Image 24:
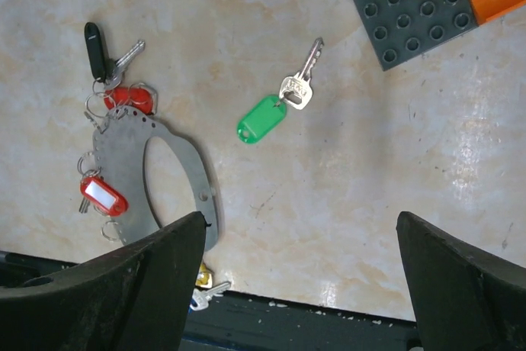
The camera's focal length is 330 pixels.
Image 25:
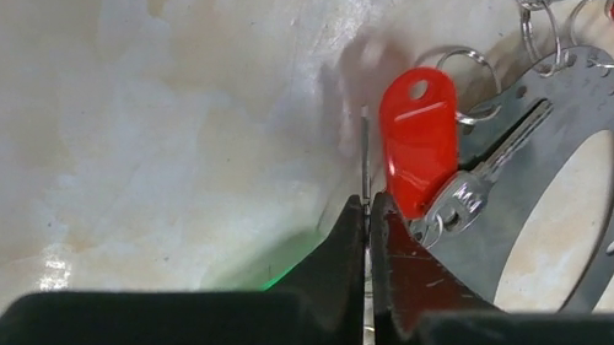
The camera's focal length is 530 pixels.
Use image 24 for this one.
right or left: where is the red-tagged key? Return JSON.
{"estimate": "left"}
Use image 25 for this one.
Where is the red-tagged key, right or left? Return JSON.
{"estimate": "right"}
